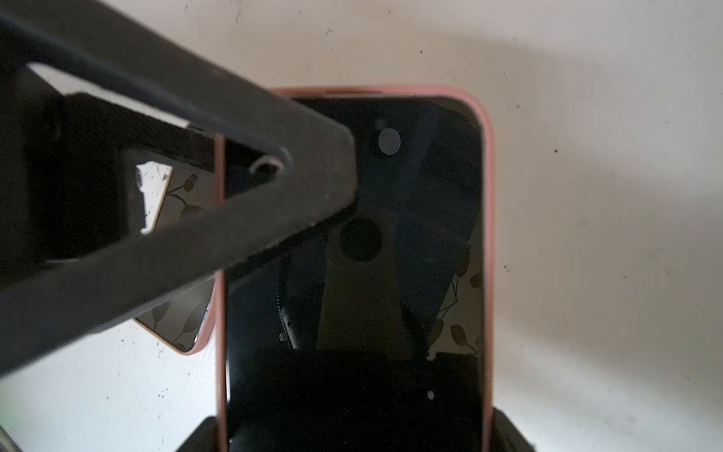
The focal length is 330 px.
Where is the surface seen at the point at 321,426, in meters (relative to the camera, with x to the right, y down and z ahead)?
(-0.011, 0.050, 0.085)

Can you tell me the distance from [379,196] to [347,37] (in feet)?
0.57

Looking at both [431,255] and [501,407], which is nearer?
[431,255]

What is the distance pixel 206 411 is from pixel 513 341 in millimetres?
202

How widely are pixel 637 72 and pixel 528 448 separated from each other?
0.18 metres

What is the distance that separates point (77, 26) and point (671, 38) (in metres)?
0.23

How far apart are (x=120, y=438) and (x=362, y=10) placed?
339 millimetres

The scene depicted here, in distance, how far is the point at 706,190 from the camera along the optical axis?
0.15 m

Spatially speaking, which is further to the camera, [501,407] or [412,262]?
[501,407]

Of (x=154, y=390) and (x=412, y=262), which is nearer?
(x=412, y=262)

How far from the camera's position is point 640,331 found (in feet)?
0.51

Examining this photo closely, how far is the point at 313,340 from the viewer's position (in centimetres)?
8.6

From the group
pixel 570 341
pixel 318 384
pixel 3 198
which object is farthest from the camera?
pixel 570 341

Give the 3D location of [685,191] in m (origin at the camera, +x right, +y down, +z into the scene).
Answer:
(0.147, -0.015, 0.157)

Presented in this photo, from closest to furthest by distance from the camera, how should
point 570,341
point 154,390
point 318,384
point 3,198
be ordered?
1. point 3,198
2. point 318,384
3. point 570,341
4. point 154,390

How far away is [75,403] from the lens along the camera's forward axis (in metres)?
0.26

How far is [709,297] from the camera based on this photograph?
14.9 centimetres

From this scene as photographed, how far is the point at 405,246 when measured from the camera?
0.09 m

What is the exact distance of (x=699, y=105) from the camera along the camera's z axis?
6.32 inches

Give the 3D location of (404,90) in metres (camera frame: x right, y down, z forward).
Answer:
(0.012, -0.034, 0.091)

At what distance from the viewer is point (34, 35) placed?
0.153 feet

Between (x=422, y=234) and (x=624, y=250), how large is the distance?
0.13m

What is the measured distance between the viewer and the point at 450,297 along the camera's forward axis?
8.7 cm
